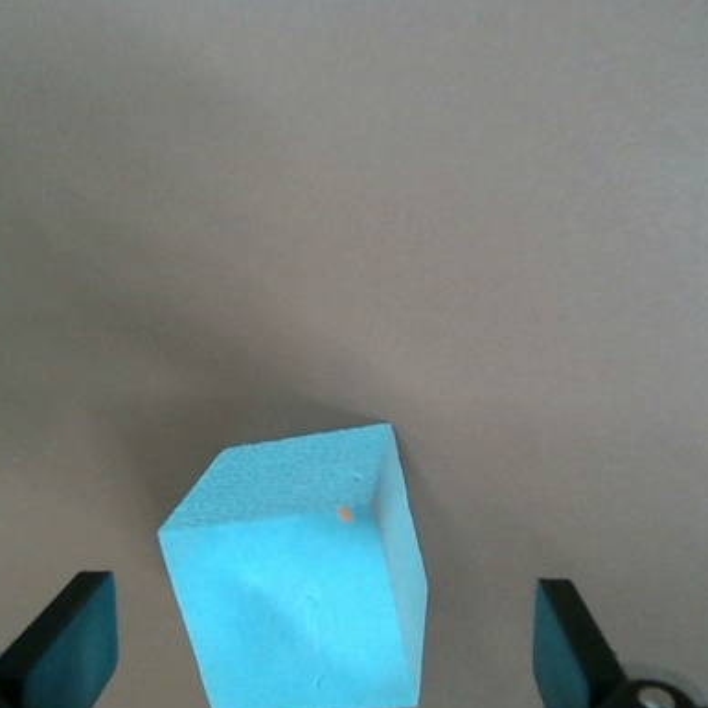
Query: How far in front of the end effector tip, along its axis, is the light blue cube @ x=300, y=585? Use mm.
Result: 15 mm
Query: The gripper should point straight at the light blue cube @ x=300, y=585. How far must it move in each in-plane direction? Use mm.
Result: Left 8 mm, up 0 mm
